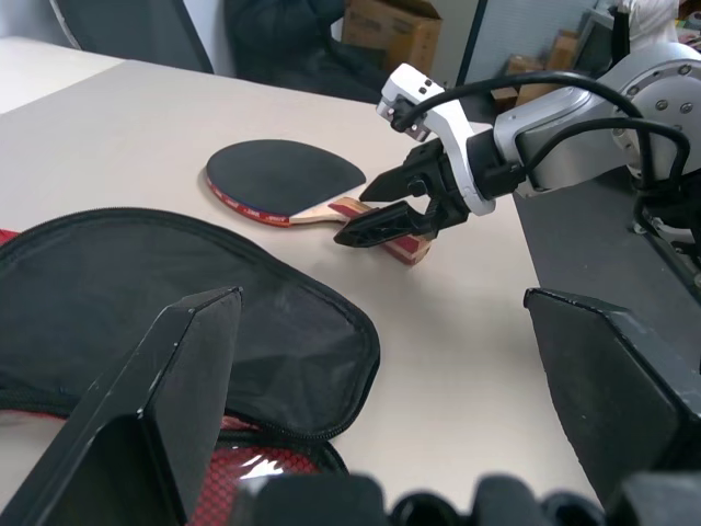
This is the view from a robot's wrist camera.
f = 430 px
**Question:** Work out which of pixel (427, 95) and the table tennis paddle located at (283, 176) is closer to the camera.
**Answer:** That's pixel (427, 95).

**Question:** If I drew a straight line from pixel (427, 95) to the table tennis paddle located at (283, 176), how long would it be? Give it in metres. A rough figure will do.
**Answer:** It's about 0.20 m.

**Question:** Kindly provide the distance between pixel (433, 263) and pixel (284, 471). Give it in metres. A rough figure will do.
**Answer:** approx 0.22 m

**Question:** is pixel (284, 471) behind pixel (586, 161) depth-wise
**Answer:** nope

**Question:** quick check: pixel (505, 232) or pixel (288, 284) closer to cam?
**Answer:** I'd say pixel (288, 284).

